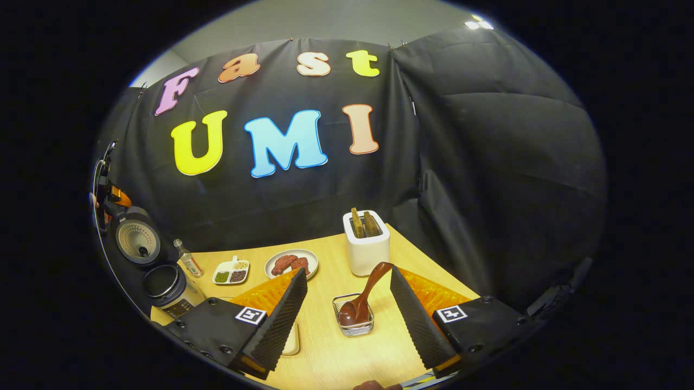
farther target (the toaster at x=367, y=244, the chopstick holder at x=354, y=323) ... The toaster
point x=272, y=261 distance from lens ... 0.585 m
point x=282, y=116 depth ... 0.679 m
